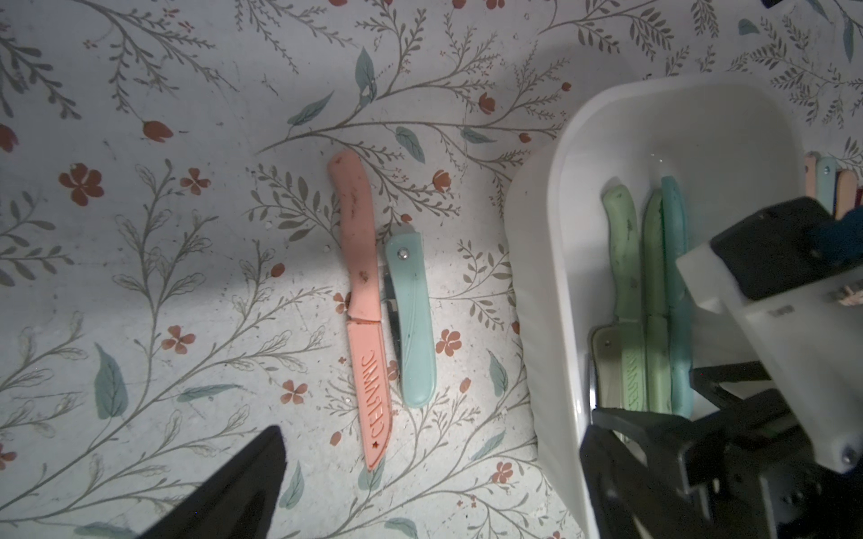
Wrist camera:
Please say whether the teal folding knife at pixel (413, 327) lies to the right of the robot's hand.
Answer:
no
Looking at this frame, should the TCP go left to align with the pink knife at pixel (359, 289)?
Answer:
yes
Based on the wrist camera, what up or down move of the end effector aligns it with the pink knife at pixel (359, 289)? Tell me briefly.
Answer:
0.4cm up in the wrist view.
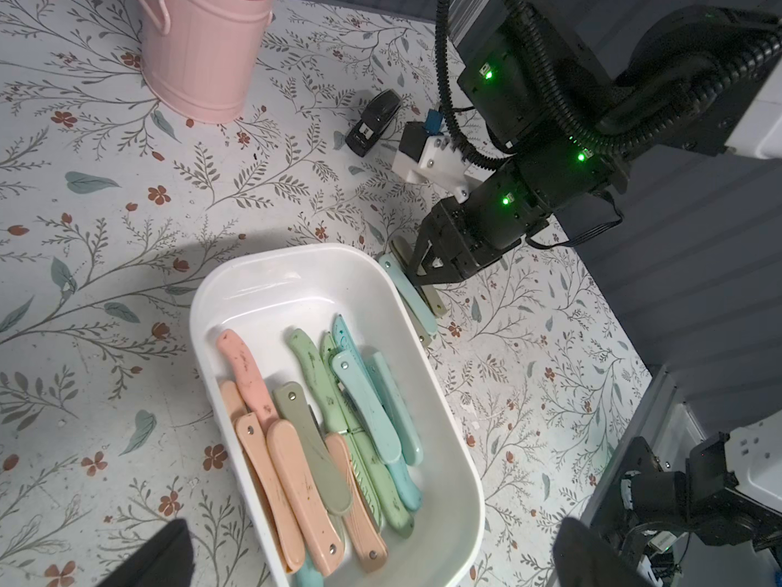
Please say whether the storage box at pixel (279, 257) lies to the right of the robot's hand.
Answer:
no
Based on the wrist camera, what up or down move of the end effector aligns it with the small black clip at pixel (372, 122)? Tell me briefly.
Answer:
9.3cm up in the wrist view.
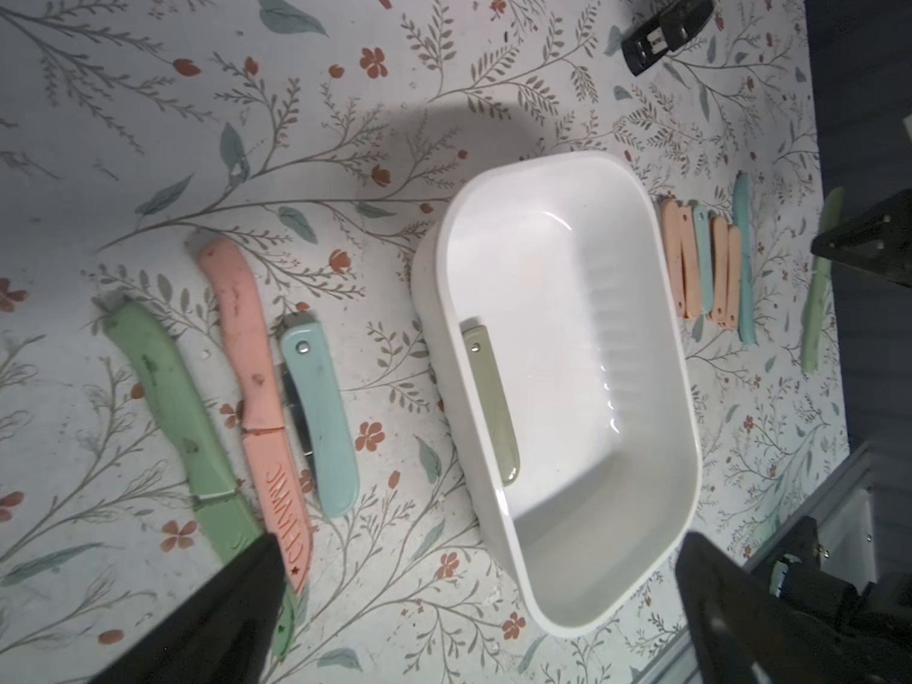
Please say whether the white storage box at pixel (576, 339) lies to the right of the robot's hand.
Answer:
yes
